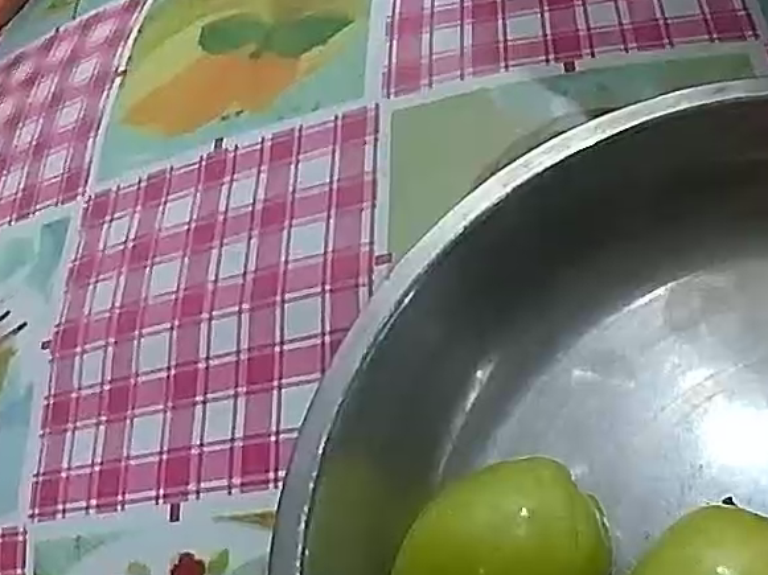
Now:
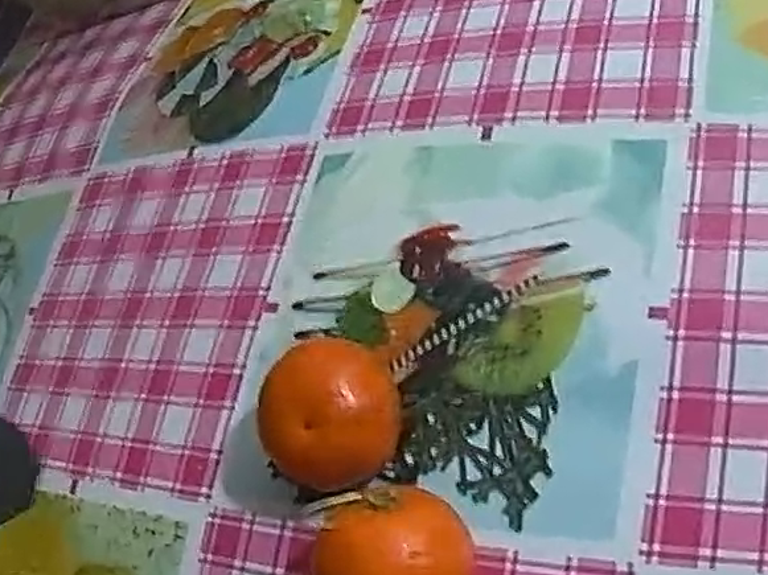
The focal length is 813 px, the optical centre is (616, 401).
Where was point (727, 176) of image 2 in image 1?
[98, 230]
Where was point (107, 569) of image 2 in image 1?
out of view
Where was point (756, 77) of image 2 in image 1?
[129, 146]
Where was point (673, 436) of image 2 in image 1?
[48, 430]
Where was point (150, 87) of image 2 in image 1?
out of view
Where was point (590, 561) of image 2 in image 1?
[6, 529]
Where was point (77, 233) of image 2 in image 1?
out of view
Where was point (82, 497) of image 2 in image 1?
out of view
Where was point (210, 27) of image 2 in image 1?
out of view
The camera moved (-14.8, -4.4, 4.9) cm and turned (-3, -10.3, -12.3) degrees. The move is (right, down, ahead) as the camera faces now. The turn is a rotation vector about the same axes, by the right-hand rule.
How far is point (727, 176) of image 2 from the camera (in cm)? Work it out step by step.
Match in image 1: (98, 230)
Lens distortion: too large to triangulate
Estimated depth: about 21.0 cm
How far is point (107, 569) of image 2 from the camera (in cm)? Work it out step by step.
Match in image 1: out of view, so can't triangulate
Estimated depth: about 20.4 cm
